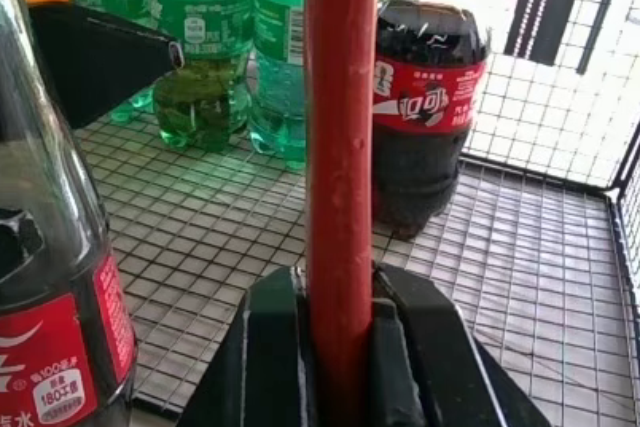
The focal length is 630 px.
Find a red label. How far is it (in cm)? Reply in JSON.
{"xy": [425, 101], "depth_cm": 27.5}
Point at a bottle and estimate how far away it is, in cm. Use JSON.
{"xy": [433, 40], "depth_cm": 26.8}
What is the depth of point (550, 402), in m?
0.25
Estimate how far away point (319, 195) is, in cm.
6.9
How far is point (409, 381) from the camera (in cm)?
6.6
